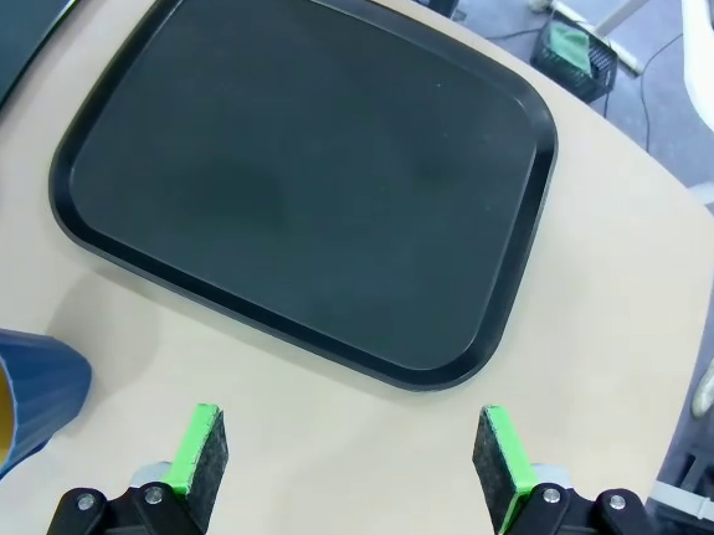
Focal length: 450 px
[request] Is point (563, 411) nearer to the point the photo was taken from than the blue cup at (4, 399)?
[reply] no
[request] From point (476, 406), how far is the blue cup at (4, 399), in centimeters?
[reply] approx. 33.7 cm
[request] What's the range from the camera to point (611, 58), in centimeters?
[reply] approx. 140.6 cm
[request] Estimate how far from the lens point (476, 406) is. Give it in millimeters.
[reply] approx. 318 mm
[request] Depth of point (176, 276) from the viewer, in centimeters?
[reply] approx. 28.3 cm
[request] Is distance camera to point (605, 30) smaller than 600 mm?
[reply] no
